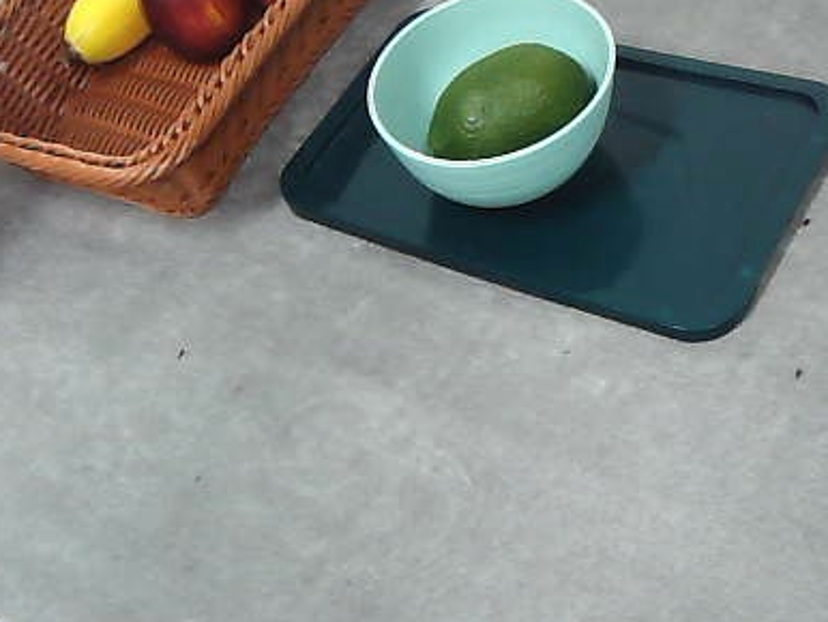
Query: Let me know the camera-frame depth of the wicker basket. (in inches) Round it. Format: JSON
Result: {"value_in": 23}
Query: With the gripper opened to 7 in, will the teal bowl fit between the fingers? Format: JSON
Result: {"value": true}
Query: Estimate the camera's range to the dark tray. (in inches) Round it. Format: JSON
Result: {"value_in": 19}
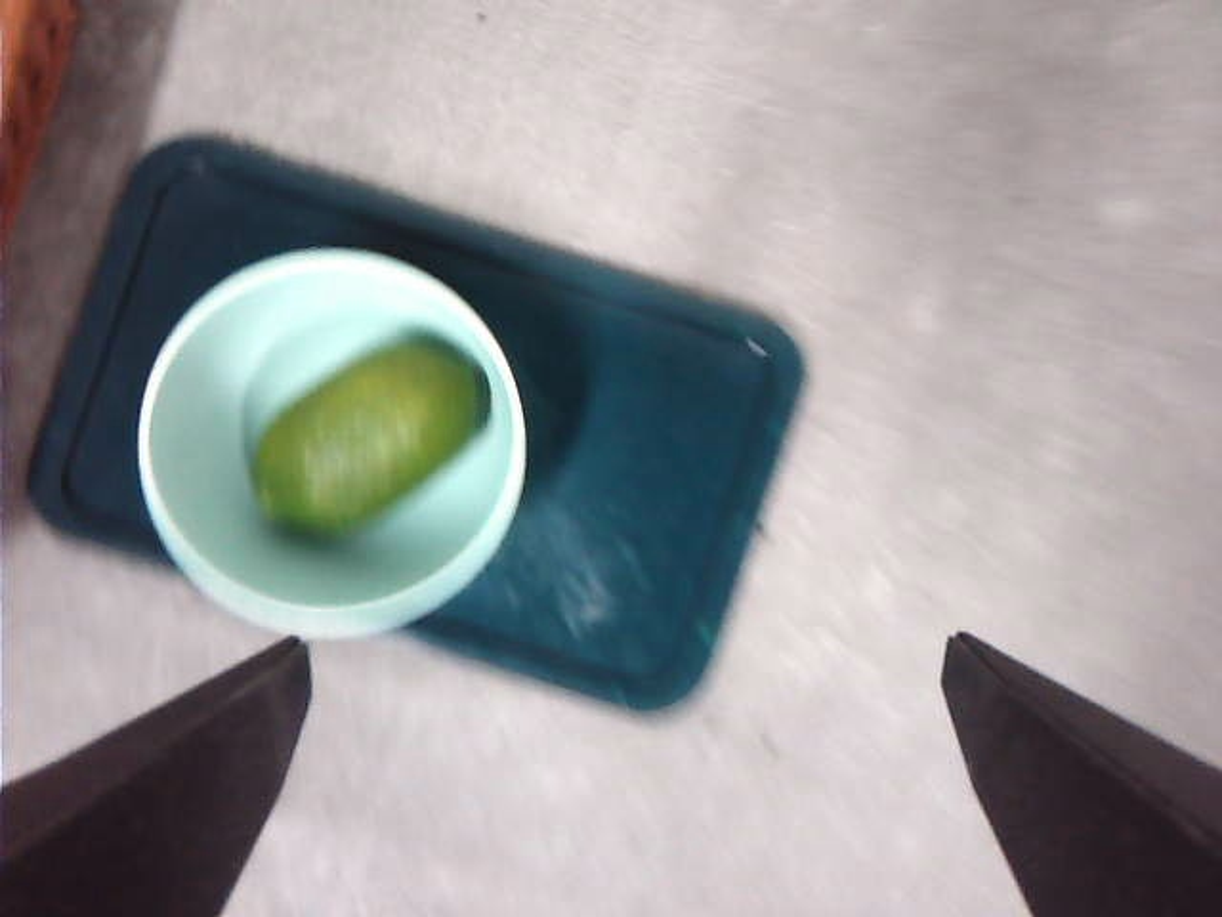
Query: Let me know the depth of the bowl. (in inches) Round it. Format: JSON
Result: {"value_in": 11}
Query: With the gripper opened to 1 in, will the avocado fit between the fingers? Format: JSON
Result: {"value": false}
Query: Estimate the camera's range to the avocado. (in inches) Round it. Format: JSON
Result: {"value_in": 11}
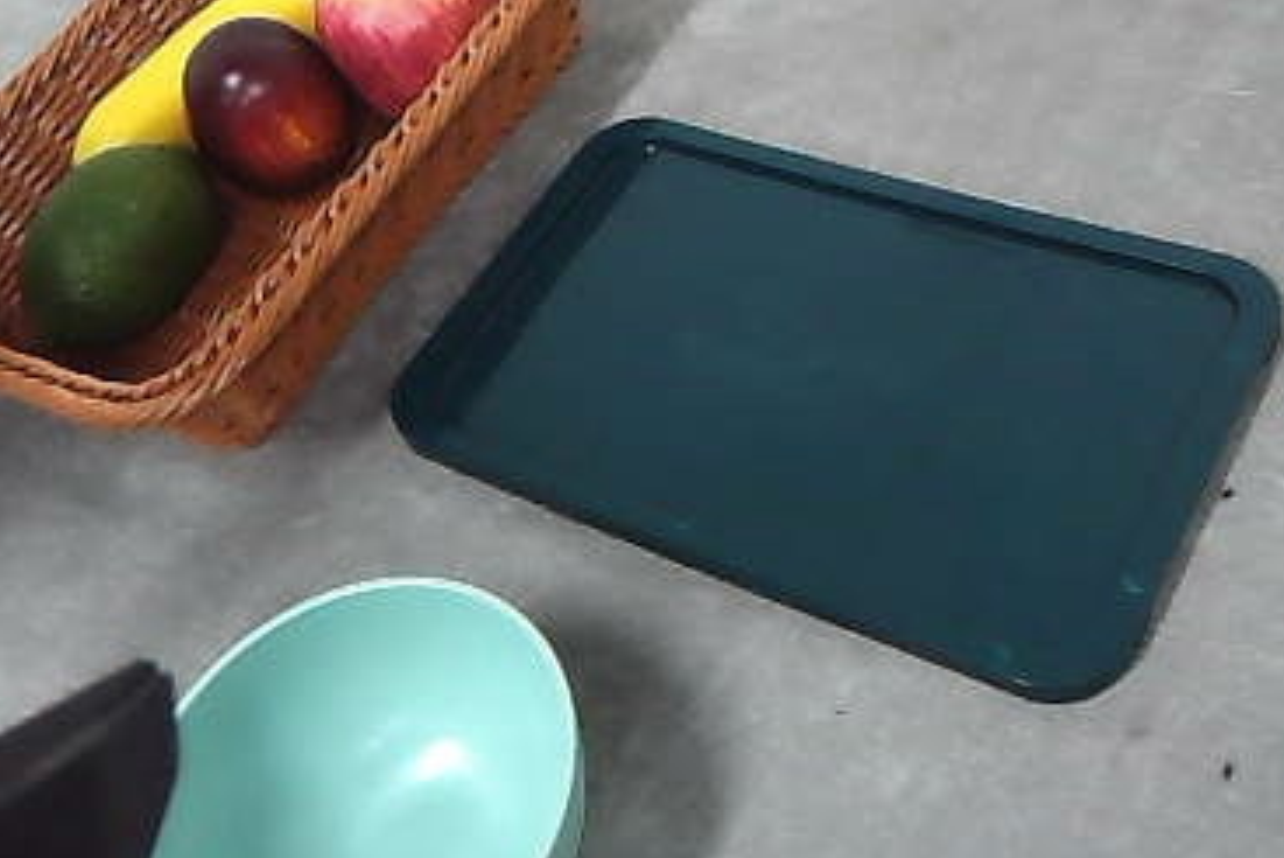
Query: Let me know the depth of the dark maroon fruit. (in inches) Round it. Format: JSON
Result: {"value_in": 23}
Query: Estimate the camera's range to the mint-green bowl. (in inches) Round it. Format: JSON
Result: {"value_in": 17}
